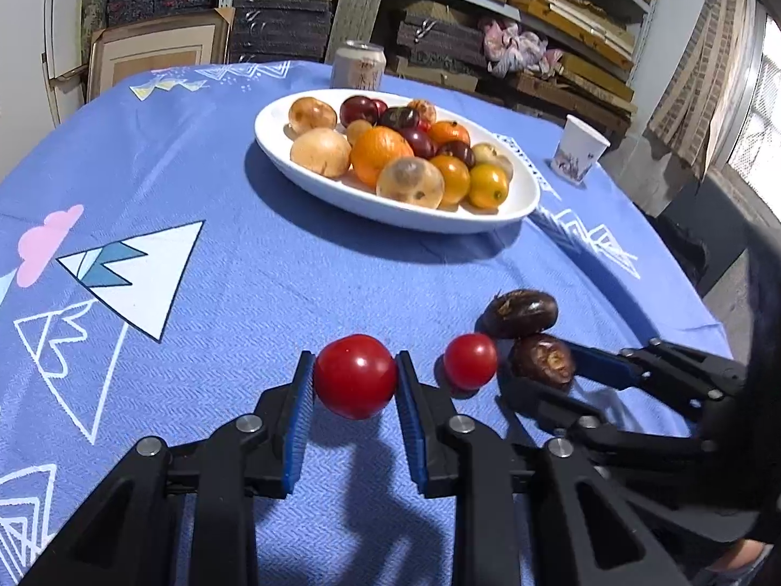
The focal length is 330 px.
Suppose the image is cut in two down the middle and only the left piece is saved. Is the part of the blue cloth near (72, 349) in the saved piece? yes
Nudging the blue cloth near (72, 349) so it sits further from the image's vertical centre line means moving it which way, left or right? left
